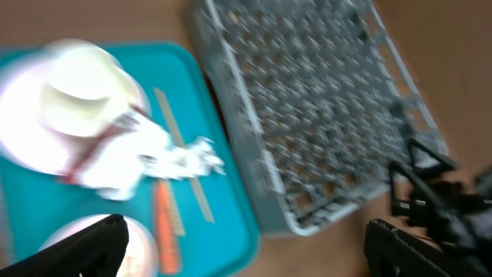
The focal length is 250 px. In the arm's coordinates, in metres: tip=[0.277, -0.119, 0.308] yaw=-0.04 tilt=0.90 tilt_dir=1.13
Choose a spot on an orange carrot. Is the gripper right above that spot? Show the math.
Orange carrot: at (170, 261)
Where the gripper would land: (148, 228)
Gap right in the picture ≈ 0.031 m
Gap up in the picture ≈ -0.041 m
Picture right, in the arm's axes = (cos(yaw), sin(yaw)) = (cos(-0.04), sin(-0.04)) = (0.999, -0.040)
Picture up, in the arm's axes = (-sin(yaw), cos(yaw)) = (0.040, 0.999)
Move = gap right · picture right + gap up · picture up = 0.031 · (0.999, -0.040) + (-0.041) · (0.040, 0.999) = (0.029, -0.042) m
Goal = tip + move = (0.277, -0.119) + (0.029, -0.042) = (0.306, -0.161) m
Length of the move = √(0.029² + (-0.042)²) = 0.051 m
Lined up (within 0.02 m)? 0.051 ≥ 0.02, so no
